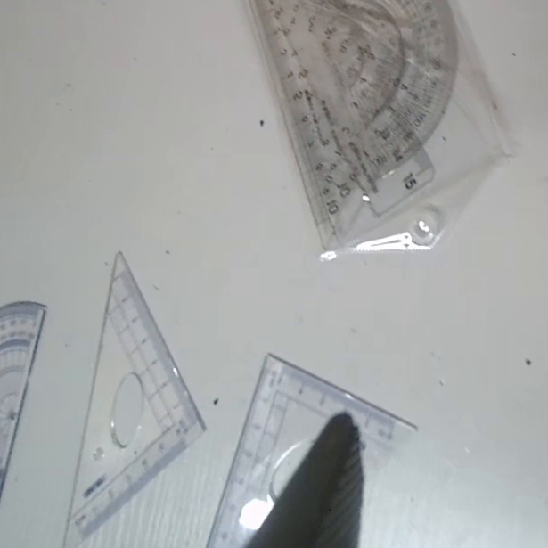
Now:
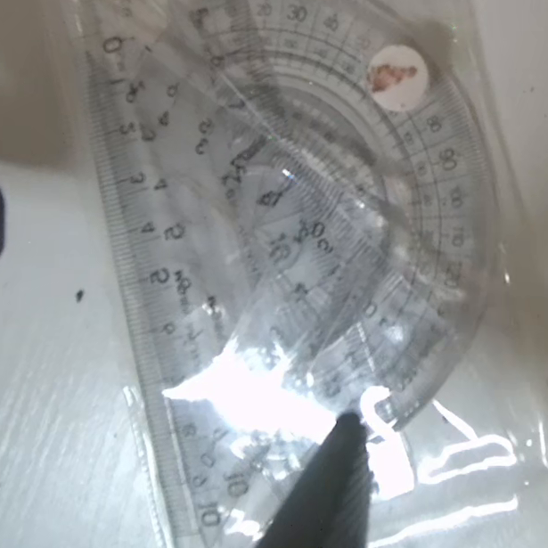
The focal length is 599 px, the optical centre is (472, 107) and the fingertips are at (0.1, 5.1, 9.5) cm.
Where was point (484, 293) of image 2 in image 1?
[453, 69]
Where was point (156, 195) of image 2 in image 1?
[292, 58]
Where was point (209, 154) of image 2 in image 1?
[315, 33]
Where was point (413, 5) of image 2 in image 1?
out of view
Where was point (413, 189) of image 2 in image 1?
[412, 27]
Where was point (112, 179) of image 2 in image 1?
[272, 55]
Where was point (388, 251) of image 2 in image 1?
[404, 61]
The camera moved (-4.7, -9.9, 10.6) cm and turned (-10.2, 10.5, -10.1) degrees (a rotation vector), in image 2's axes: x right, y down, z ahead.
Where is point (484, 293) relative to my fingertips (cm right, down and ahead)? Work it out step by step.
Same point in image 1: (453, 69)
Lens distortion: small
Corrected for the turn = (453, 69) rotated by (10.2, -10.5, 10.1) degrees = (356, -55)
Disparity in y = -55 - 293 = -348 px
Pixels from centre = -55 - 107 = -162 px
Depth = (focal length × move down - pixels from centre × move ahead) / disparity = (599 × (-9.9) - (-162) × 10.6) / (-348) = (-5930.1 - (-1717.2)) / (-348) = -4212.9 / (-348) = 12.1 cm
Right of the camera ≈ 0.2 cm
Down from the camera ≈ 3.5 cm
From the fingertips = (right, down, depth) - fingertips = (0.2, 3.5, 12.1) - (0.1, 5.1, 9.5) = (0.1, -1.6, 2.6) cm
Between the fingers? no
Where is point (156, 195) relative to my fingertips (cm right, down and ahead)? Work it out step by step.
Same point in image 1: (292, 58)
Lens distortion: small
Corrected for the turn = (292, 58) rotated by (10.2, -10.5, 10.1) degrees = (178, -105)
Disparity in y = -105 - 195 = -300 px
Pixels from centre = -105 - 107 = -212 px
Depth = (focal length × move down - pixels from centre × move ahead) / disparity = (599 × (-9.9) - (-212) × 10.6) / (-300) = (-5930.1 - (-2247.2)) / (-300) = -3682.9 / (-300) = 12.3 cm
Right of the camera = (x - centre x) × depth / focal length = (156 - 472) × 12.3 / 599 = -6.5 cm
Down from the camera = (y - centre y) × depth / focal length = (195 - 107) × 12.3 / 599 = 1.8 cm
From the fingertips = (right, down, depth) - fingertips = (-6.5, 1.8, 12.3) - (0.1, 5.1, 9.5) = (-6.6, -3.3, 2.8) cm
Between the fingers? no
